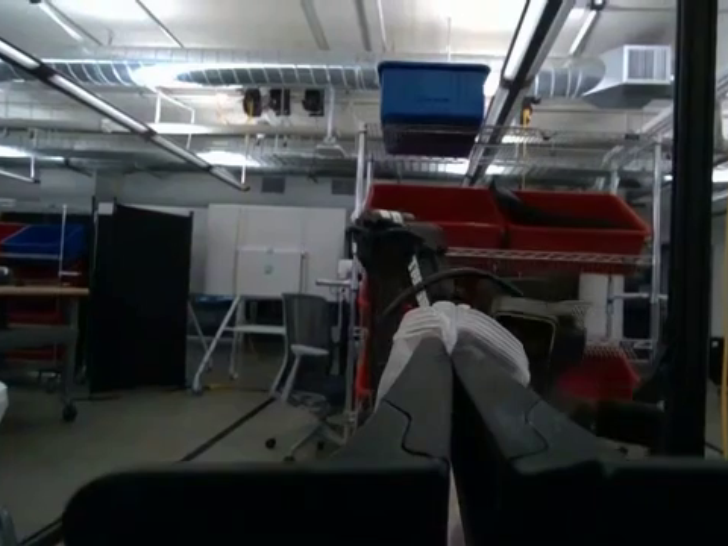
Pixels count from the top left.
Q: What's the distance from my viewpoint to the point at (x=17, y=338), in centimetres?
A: About 335.4 cm.
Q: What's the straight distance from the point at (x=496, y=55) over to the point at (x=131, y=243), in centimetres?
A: 349.1 cm
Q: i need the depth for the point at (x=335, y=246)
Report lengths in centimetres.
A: 493.1 cm, roughly.
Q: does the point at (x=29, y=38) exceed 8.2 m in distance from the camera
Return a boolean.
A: false
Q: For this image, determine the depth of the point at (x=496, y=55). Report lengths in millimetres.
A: I'd estimate 3863 mm.
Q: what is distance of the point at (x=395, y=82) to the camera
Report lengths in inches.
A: Roughly 72.2 in from the viewpoint.
